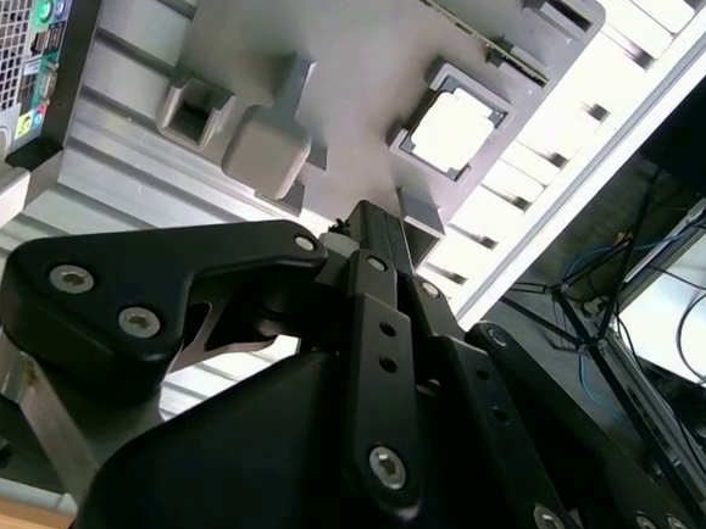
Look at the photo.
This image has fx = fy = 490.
### Work out how far point 0,34 is from the camera's viewpoint. (in cm) A rough figure will do. Number only.
22

### Work out how far point 248,412 is from the camera's viewpoint. (in cm) A rough figure will do. Number only.
7

### Work out how far point 159,156 is from the camera's viewpoint. (in cm) A rough figure will do. Number only.
34

### Work out how far point 615,121 is from the camera's viewpoint. (in cm) A rough figure will do. Number only.
33

